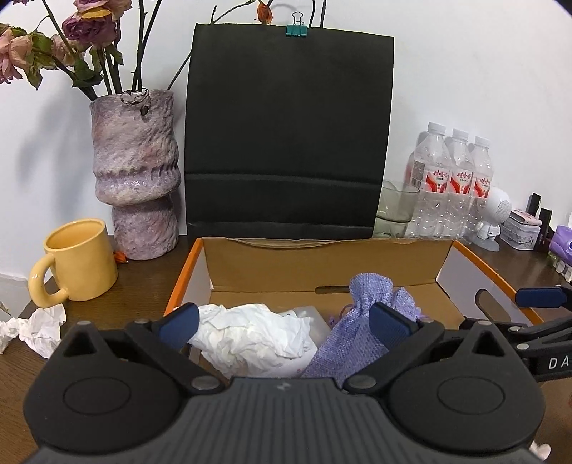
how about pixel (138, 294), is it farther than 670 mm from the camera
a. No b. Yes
a. No
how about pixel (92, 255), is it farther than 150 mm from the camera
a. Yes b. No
a. Yes
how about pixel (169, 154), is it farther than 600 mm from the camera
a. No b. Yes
a. No
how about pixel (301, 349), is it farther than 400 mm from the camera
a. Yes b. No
b. No
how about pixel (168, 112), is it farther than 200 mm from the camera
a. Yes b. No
a. Yes
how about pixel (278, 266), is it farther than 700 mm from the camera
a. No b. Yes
a. No
